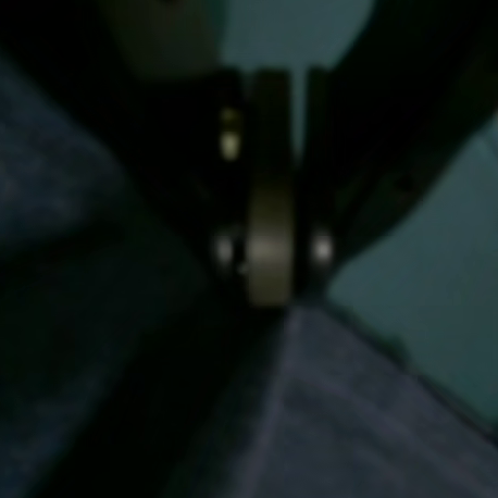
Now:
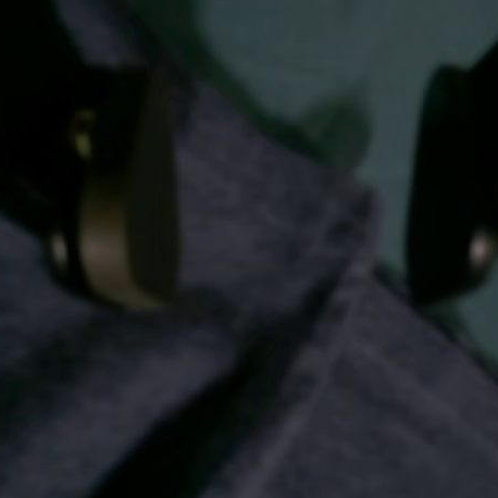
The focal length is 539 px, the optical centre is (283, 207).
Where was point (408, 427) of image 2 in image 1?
[375, 451]
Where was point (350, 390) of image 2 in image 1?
[329, 426]
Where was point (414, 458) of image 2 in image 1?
[382, 478]
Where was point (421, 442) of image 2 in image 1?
[386, 462]
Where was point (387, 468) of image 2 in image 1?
[362, 491]
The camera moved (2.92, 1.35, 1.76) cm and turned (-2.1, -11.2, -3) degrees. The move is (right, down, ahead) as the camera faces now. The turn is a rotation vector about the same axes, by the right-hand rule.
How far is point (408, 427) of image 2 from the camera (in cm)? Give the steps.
Match in image 1: (375, 451)
Lens distortion: too large to triangulate
Depth by eye ≈ 18.6 cm
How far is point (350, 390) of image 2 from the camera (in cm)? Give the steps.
Match in image 1: (329, 426)
Lens distortion: too large to triangulate
Depth by eye ≈ 17.6 cm
